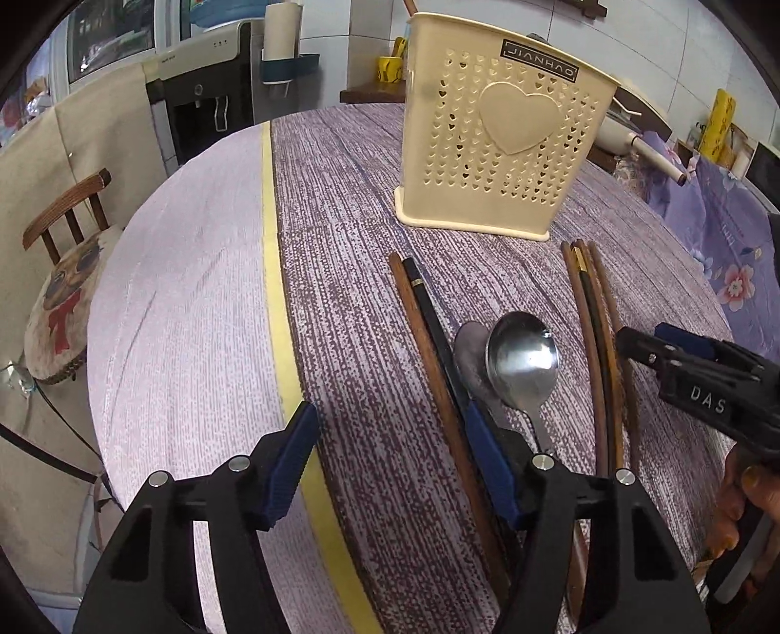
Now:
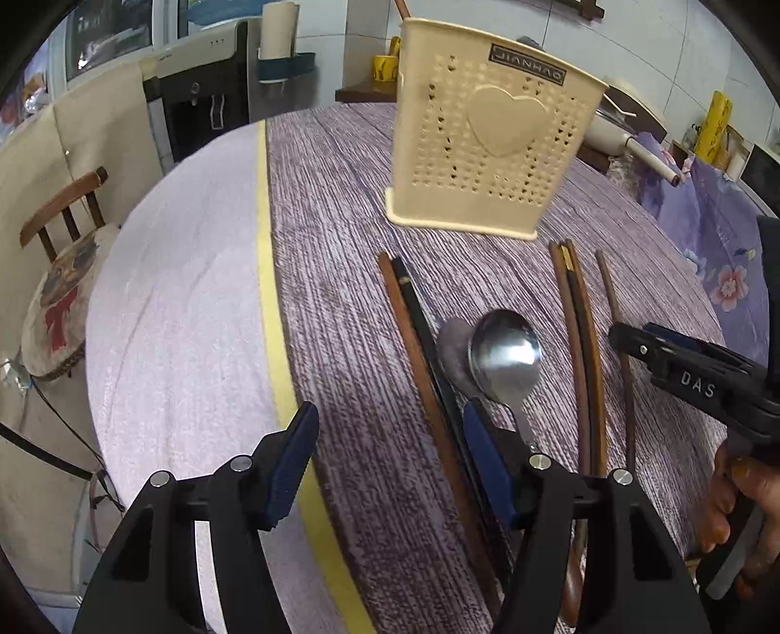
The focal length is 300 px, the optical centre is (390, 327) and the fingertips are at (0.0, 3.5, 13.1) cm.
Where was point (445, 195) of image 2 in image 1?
[457, 194]
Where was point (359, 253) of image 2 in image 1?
[369, 254]
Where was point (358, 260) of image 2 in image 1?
[368, 262]
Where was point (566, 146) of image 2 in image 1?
[578, 144]
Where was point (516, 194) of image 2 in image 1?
[529, 193]
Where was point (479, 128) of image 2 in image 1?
[491, 126]
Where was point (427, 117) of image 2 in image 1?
[439, 114]
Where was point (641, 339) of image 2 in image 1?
[650, 347]
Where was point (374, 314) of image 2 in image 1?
[386, 317]
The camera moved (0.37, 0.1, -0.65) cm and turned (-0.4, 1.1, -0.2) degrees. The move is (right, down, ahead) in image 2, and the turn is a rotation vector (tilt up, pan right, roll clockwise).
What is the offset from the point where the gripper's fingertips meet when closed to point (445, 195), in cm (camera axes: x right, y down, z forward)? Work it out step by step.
In image 1: (457, 194)
Lens distortion: small
Corrected for the turn = (457, 194) rotated by (0.4, -1.1, 0.2) degrees = (452, 192)
Parallax in x = 452 - 445 = 7 px, too small to triangulate
Depth ≈ 20.1 cm
Right of the camera ≈ 4.0 cm
Down from the camera ≈ -9.6 cm
Offset = (right, down, depth) - fingertips = (4.0, -9.6, 20.1) - (0.0, 3.5, 13.1) = (4.0, -13.1, 7.0) cm
Between the fingers? no
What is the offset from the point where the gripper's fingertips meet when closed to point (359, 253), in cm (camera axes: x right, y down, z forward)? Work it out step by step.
In image 1: (369, 254)
Lens distortion: small
Corrected for the turn = (369, 254) rotated by (0.4, -1.1, 0.2) degrees = (363, 252)
Parallax in x = 363 - 359 = 4 px, too small to triangulate
Depth ≈ 19.6 cm
Right of the camera ≈ -2.1 cm
Down from the camera ≈ -5.0 cm
Offset = (right, down, depth) - fingertips = (-2.1, -5.0, 19.6) - (0.0, 3.5, 13.1) = (-2.1, -8.5, 6.5) cm
Between the fingers? no
